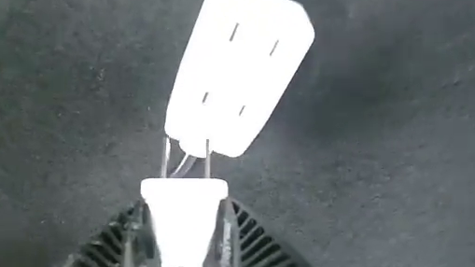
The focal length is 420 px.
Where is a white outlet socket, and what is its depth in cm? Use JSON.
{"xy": [252, 36], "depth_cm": 11.8}
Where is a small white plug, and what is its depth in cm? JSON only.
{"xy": [183, 204], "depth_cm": 13.0}
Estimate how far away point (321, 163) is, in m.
0.166
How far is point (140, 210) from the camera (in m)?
0.125
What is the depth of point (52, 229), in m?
0.194
